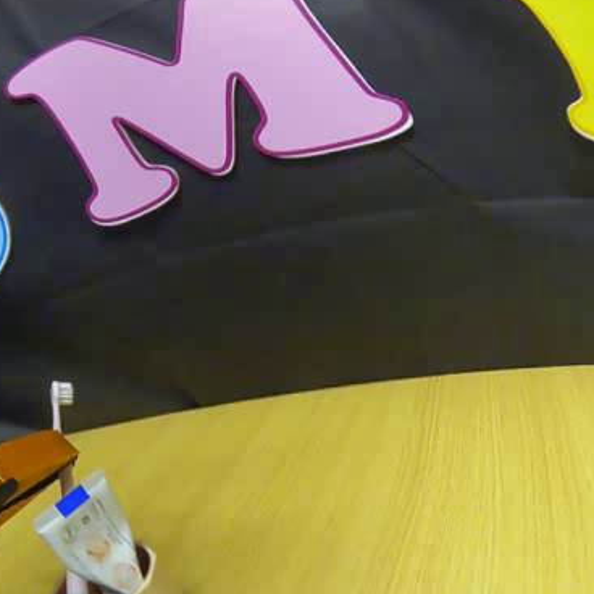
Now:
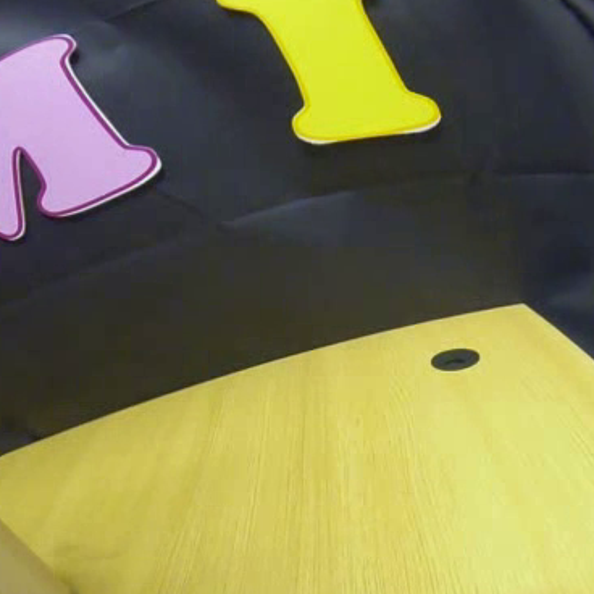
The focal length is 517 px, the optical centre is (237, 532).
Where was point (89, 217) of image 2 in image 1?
[316, 164]
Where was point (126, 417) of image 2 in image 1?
[312, 402]
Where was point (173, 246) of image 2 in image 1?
[412, 216]
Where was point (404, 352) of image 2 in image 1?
out of view
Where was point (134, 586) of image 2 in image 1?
out of view
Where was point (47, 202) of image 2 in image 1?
[266, 138]
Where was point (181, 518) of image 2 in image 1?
[393, 550]
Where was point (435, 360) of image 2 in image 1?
out of view
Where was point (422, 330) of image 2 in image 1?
out of view
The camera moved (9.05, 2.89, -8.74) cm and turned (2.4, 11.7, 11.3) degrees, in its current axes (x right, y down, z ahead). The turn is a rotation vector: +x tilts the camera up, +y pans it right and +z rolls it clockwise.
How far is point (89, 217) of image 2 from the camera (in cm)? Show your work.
In image 1: (316, 164)
Lens distortion: too large to triangulate
Depth by eye ≈ 47.4 cm
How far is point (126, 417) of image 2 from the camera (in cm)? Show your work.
In image 1: (312, 402)
Lens distortion: too large to triangulate
Depth by eye ≈ 71.5 cm
